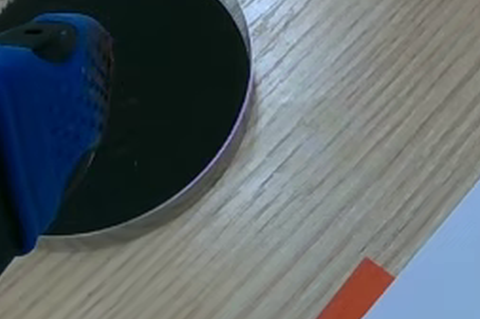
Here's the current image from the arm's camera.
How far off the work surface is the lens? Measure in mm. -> 177 millimeters.
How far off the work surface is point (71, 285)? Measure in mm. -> 0 millimeters.
